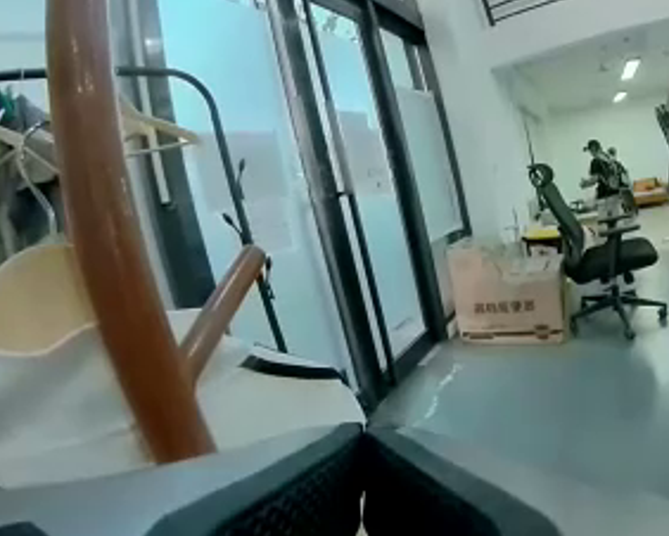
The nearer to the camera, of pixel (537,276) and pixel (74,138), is pixel (74,138).
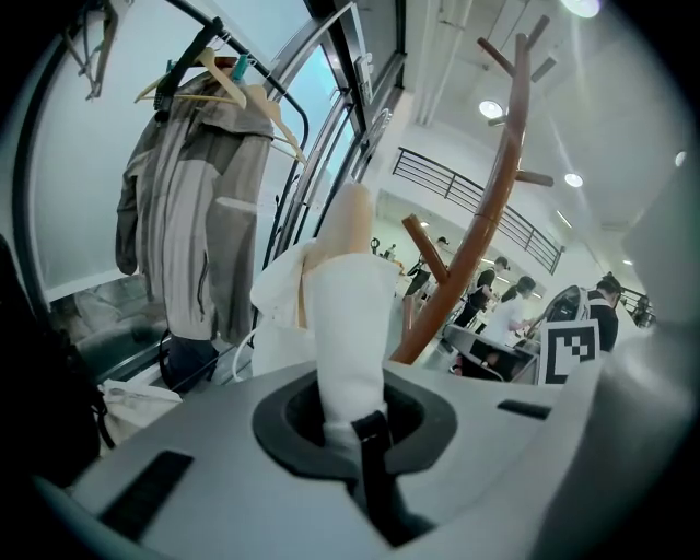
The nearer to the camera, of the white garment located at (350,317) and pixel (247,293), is the white garment located at (350,317).
